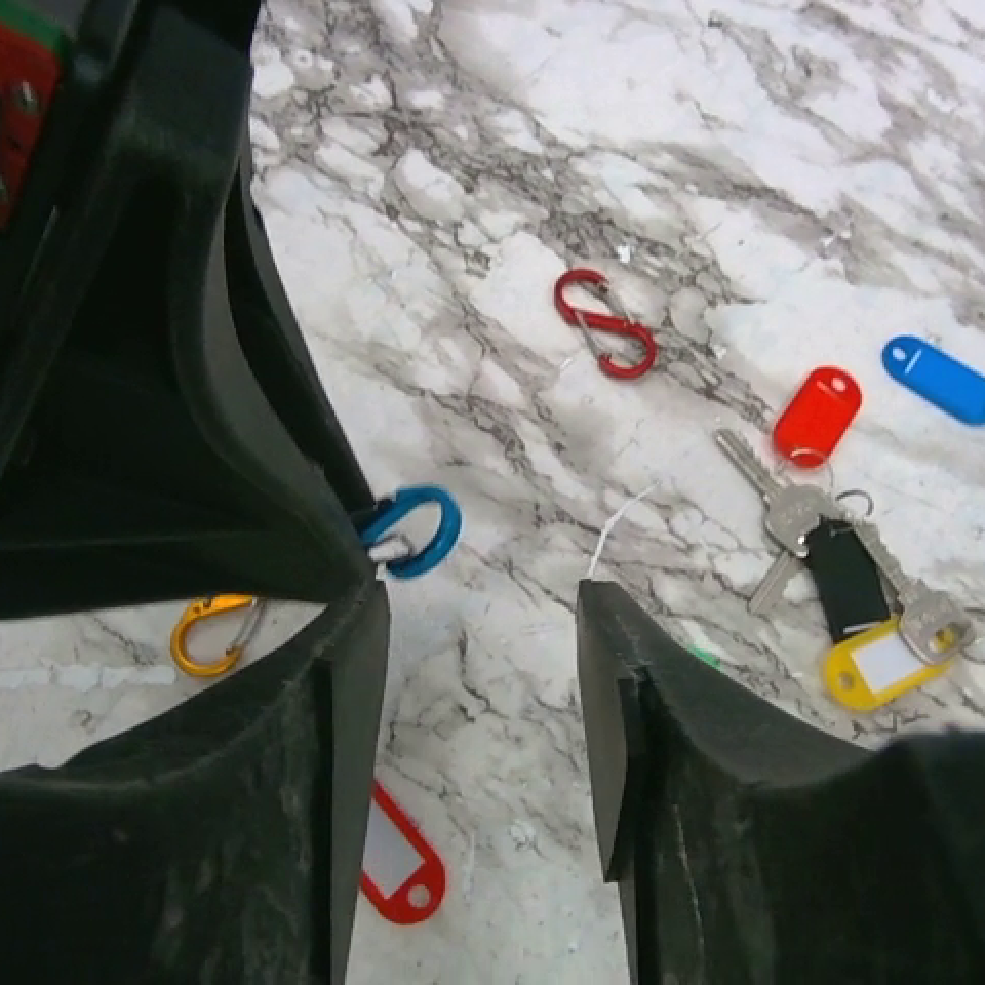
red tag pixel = 817,417
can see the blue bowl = no
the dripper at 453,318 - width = no dripper visible
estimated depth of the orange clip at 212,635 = 252 millimetres
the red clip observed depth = 301 millimetres
